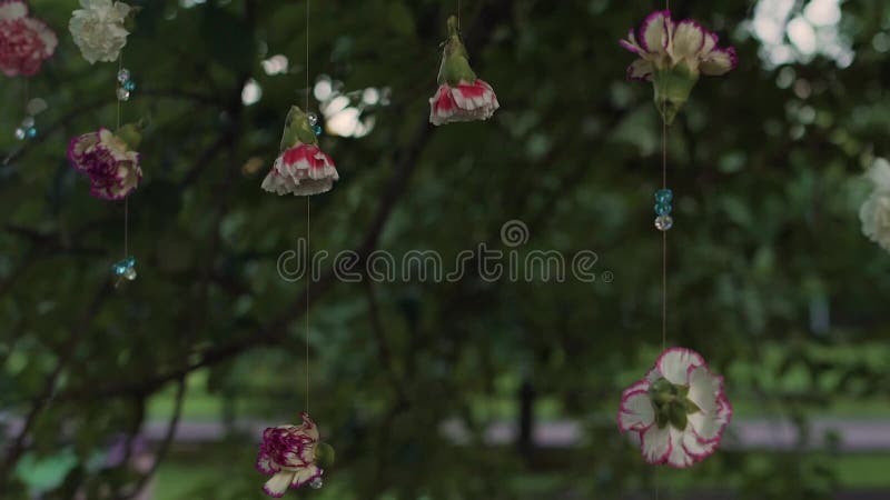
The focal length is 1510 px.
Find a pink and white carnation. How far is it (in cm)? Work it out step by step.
Pixel: (676, 410)
Edge pixels: (664, 463), (689, 349)
Span in pixels = √((689 − 664)² + (463 − 349)²) = 117 px
True span ≈ 6.3 cm
Distance from the camera = focal length × true span ÷ span in pixels = 1510 × 6.3 ÷ 117 = 81.3 cm
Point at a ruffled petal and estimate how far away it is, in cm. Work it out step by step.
Pixel: (711, 421)
Edge pixels: (695, 435), (730, 405)
Span in pixels = √((730 − 695)² + (435 − 405)²) = 46 px
True span ≈ 2.5 cm
Distance from the camera = focal length × true span ÷ span in pixels = 1510 × 2.5 ÷ 46 = 82.1 cm
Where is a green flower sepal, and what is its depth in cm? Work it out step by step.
Pixel: (455, 59)
Edge pixels: (452, 16), (456, 85)
Span in pixels = √((456 − 452)² + (85 − 16)²) = 69 px
True span ≈ 3.8 cm
Distance from the camera = focal length × true span ÷ span in pixels = 1510 × 3.8 ÷ 69 = 83.2 cm
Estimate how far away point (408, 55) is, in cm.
114.4
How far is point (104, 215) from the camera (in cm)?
117.3
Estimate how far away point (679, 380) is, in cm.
81.2
